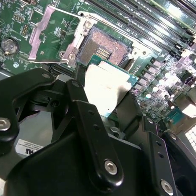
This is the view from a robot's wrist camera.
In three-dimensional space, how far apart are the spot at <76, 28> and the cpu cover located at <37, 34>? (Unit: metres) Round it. About 0.05m.
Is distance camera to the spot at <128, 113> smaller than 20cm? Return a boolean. True
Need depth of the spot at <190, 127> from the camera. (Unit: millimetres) About 251mm.
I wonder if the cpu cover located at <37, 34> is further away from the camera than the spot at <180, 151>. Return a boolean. True
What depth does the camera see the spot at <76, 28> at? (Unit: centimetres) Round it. About 20cm.
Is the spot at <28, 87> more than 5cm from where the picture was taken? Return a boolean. True
